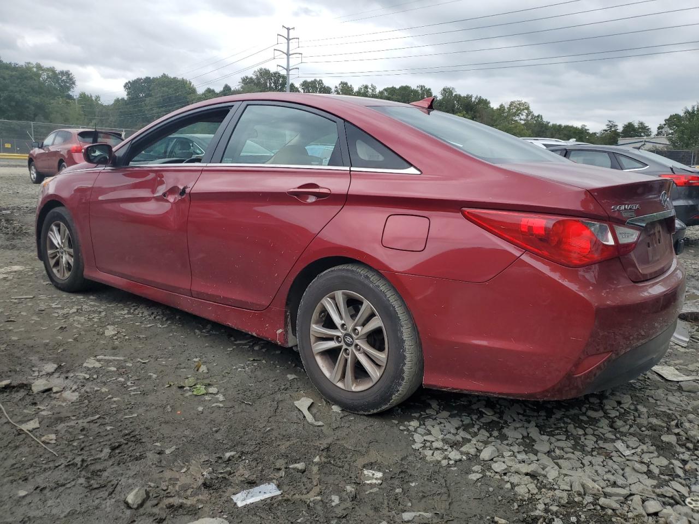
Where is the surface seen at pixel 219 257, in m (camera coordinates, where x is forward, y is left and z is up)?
(3.36, 0.75, 0.03)

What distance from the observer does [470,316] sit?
2.38m

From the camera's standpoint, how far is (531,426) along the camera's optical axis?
2.75m

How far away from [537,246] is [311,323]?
1.21 m

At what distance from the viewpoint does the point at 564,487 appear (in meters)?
2.27

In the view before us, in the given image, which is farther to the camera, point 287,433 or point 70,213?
point 70,213

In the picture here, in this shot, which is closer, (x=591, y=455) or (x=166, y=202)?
(x=591, y=455)

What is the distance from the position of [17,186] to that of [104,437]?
559 inches

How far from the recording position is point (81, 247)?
4.49 meters

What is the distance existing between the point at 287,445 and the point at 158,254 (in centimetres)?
181

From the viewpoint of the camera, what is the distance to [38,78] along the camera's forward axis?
212 ft

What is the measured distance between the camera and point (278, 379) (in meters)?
3.24

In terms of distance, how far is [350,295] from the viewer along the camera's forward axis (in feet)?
8.97

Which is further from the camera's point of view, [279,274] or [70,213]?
[70,213]

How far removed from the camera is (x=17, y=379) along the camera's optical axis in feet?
10.1

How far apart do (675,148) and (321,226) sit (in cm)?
6211

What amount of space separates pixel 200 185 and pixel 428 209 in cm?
160

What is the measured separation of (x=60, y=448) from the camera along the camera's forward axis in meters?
2.42

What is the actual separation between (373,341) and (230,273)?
3.31 feet

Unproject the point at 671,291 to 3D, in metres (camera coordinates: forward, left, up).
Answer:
(2.54, -1.41, -0.13)

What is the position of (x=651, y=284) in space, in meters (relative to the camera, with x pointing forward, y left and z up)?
(2.44, -1.27, -0.09)

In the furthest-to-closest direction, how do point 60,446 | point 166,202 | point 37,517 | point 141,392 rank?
1. point 166,202
2. point 141,392
3. point 60,446
4. point 37,517

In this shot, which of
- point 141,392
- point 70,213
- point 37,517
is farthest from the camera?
point 70,213
